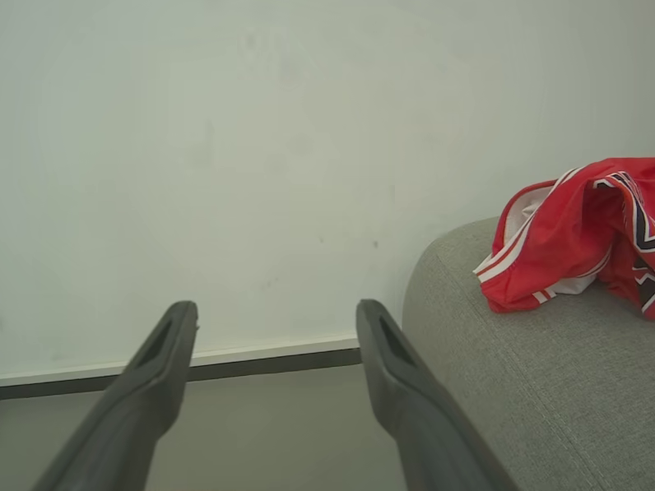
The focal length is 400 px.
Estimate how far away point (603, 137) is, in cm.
58.2
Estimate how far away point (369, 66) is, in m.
0.55
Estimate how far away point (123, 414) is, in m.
0.07
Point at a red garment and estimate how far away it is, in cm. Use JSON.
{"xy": [628, 224], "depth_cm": 25.6}
